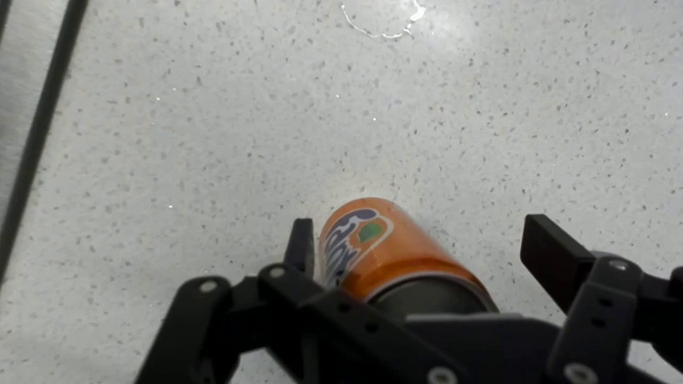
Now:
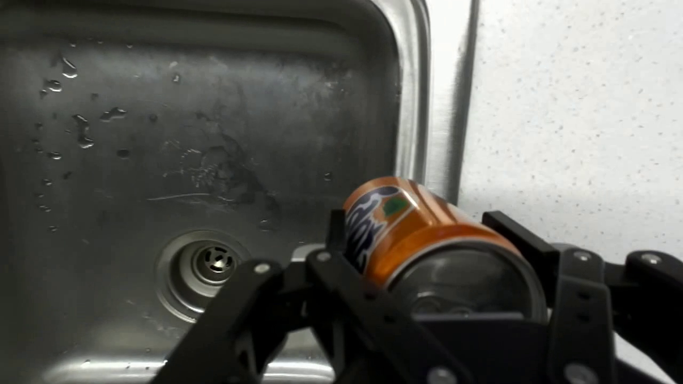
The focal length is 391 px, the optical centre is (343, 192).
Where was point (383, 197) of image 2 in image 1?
moved
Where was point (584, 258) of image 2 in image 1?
on the gripper
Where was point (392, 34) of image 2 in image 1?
out of view
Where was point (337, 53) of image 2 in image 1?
out of view
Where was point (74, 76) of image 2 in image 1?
out of view
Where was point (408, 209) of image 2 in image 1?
moved
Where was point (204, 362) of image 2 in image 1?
on the gripper
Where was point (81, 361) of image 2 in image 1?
out of view
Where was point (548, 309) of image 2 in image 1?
on the gripper
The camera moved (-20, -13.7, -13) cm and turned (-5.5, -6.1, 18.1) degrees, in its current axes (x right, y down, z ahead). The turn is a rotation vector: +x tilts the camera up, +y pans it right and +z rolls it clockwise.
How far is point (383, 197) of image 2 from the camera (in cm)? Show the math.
Same point in image 1: it moved, so can't triangulate
Depth ≈ 16.0 cm
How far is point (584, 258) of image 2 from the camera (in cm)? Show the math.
Same point in image 1: it moves with the camera, so can't triangulate
Depth ≈ 12.2 cm
